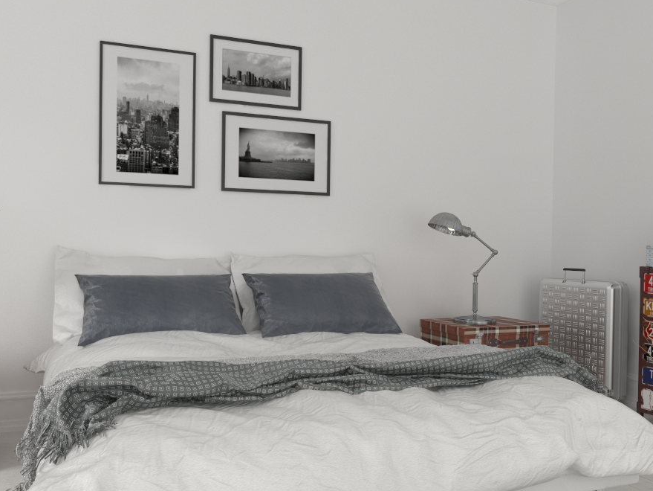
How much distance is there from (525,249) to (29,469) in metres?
3.80

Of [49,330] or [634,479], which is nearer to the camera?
[634,479]

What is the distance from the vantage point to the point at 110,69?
3.78 meters

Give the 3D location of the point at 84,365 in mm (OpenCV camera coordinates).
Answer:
(-1015, 503, 2761)

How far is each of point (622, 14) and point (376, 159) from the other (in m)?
1.94

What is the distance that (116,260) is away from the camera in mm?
3566

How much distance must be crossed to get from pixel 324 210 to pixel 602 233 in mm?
1974

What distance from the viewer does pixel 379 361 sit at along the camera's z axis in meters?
2.63

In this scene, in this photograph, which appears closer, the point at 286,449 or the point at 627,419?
the point at 286,449

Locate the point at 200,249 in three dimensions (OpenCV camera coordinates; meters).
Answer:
(-0.76, 0.03, 4.00)

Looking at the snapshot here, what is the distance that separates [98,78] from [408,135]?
80.0 inches

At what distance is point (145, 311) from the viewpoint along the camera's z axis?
127 inches

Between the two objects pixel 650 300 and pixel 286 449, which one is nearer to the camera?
pixel 286 449

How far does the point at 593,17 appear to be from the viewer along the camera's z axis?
15.5 ft

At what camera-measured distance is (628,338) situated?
4.39 metres

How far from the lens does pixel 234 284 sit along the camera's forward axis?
398cm

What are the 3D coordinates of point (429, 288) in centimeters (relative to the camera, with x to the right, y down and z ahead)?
(73, 30, 464)

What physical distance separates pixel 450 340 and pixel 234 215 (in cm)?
154

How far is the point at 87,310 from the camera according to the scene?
3232 mm

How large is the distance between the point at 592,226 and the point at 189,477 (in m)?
3.82

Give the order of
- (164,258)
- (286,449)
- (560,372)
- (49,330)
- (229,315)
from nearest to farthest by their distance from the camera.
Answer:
(286,449) → (560,372) → (229,315) → (49,330) → (164,258)

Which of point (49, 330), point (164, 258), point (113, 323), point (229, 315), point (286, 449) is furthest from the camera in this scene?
point (164, 258)

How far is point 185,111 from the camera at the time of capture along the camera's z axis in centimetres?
395
